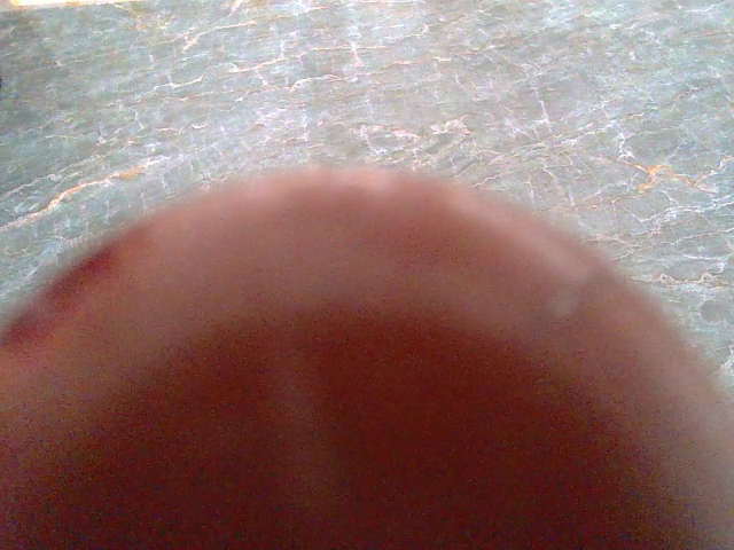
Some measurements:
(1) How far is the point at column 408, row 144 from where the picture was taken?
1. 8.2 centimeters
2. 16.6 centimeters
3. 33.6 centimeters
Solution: 3
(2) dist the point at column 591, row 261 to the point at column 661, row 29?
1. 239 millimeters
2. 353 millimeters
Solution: 1
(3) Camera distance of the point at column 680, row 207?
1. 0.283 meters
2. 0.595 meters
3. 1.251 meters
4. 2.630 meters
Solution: 1
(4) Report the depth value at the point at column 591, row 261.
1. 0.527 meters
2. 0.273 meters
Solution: 2
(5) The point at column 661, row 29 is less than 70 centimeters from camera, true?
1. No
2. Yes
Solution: 2
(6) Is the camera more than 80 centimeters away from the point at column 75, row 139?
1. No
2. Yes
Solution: 1
